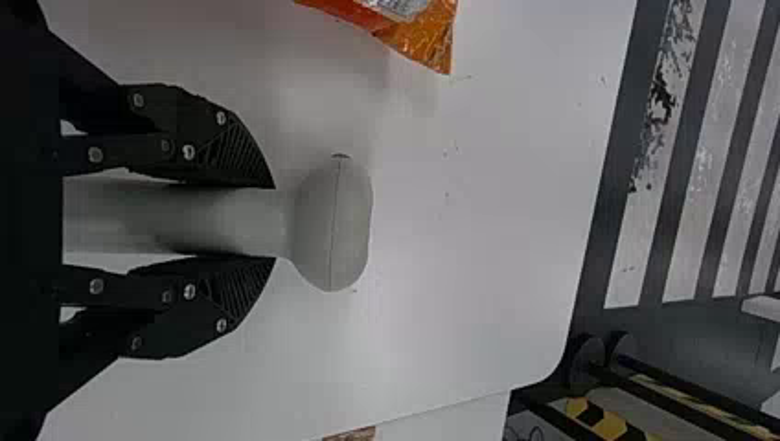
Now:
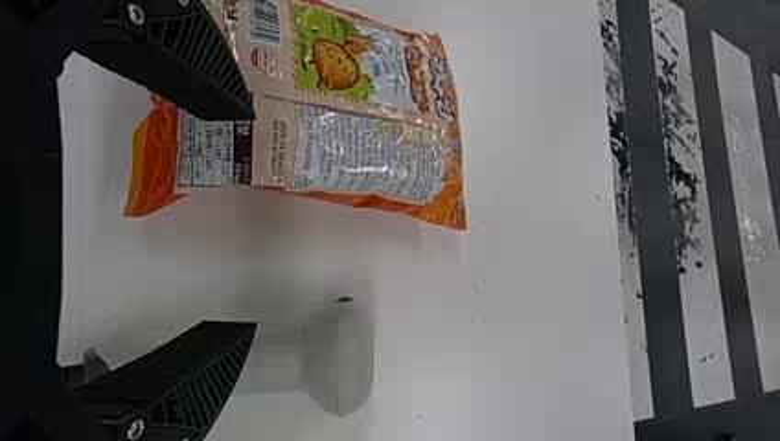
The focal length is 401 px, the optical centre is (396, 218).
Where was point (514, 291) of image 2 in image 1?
[487, 168]
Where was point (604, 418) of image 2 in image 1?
[546, 312]
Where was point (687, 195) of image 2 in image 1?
[660, 117]
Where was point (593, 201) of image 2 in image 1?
[596, 82]
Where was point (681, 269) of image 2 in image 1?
[632, 188]
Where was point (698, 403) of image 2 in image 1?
[608, 304]
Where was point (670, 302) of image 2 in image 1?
[613, 217]
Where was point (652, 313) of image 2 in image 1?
[597, 223]
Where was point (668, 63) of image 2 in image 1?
out of view
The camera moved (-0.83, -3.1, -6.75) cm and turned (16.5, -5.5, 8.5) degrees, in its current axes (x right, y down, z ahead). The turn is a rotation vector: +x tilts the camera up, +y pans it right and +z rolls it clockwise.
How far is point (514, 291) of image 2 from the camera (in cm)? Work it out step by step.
Match in image 1: (487, 168)
Lens distortion: small
With the camera's turn undone = (487, 168) rotated by (-16.5, 5.5, -8.5) degrees = (529, 268)
Shift in y = 268 - 291 = -23 px
Pixels from centre = 268 - 218 = 50 px
Depth = (focal length * move down - pixels from centre * move ahead) / shift = (401 * (-3.1) - 50 * (-6.75)) / (-23) = (-1243.1 - (-337.5)) / (-23) = -905.6 / (-23) = 39.4 cm
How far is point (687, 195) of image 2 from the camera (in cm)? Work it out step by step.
Match in image 1: (660, 117)
Lens distortion: small
With the camera's turn undone = (660, 117) rotated by (-16.5, 5.5, -8.5) degrees = (695, 190)
Shift in x = 695 - 687 = 8 px, too small to triangulate
Estimated depth ~ 211.5 cm
